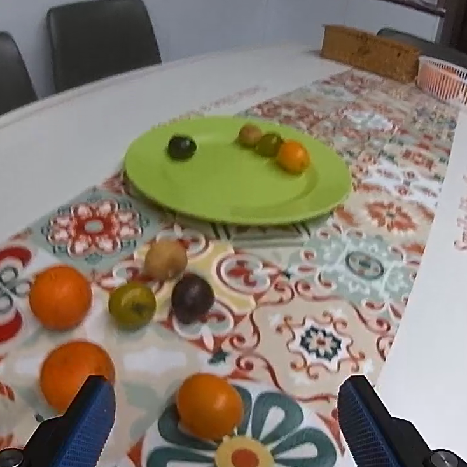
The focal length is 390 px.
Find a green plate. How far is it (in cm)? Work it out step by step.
Pixel: (221, 192)
Edge pixels: (122, 163), (351, 178)
Span in pixels = sqrt((351 - 122)^2 + (178 - 163)^2) = 229 px
Actual span: about 21.8 cm
Depth = focal length * actual span / span in pixels = 390 * 21.8 / 229 = 37.1 cm
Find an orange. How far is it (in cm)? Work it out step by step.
Pixel: (210, 405)
Edge pixels: (175, 408), (243, 408)
Span in pixels = 243 - 175 = 68 px
Actual span: about 3.3 cm
Depth = focal length * actual span / span in pixels = 390 * 3.3 / 68 = 18.9 cm
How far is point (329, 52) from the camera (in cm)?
90.9
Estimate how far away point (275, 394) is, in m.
0.209
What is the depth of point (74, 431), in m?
0.089
